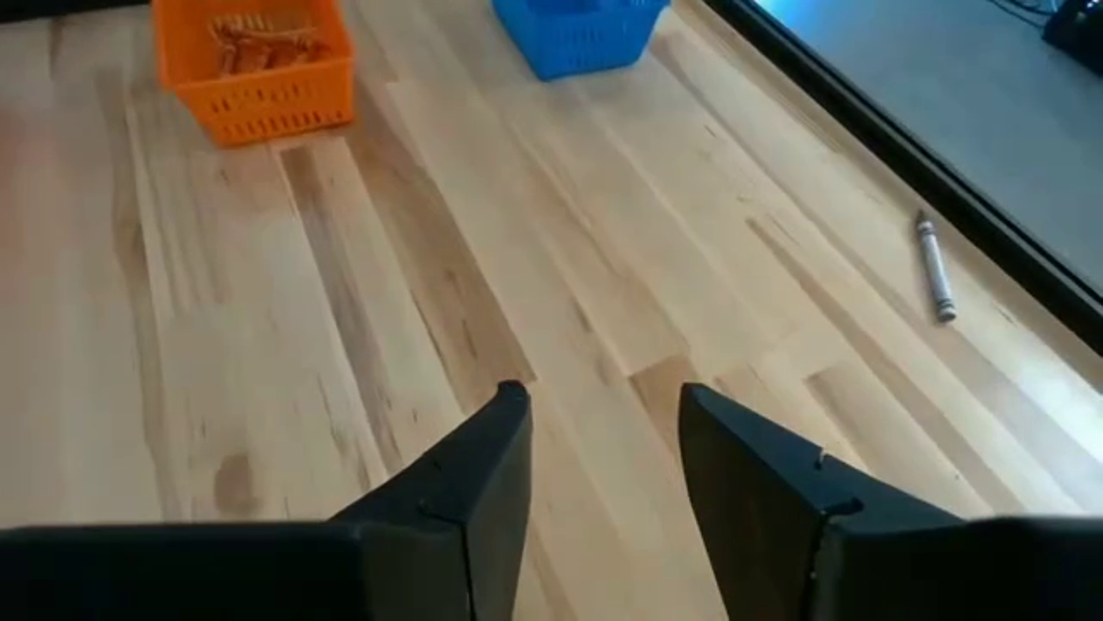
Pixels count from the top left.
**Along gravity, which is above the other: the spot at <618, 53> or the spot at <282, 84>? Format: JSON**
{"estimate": "spot at <282, 84>"}

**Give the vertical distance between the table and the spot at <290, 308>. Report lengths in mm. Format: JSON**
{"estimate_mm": 0}

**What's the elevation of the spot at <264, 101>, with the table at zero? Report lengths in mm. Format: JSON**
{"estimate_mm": 33}

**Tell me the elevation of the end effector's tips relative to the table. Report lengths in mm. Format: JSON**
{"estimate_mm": 172}

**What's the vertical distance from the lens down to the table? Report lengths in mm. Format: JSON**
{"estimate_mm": 272}

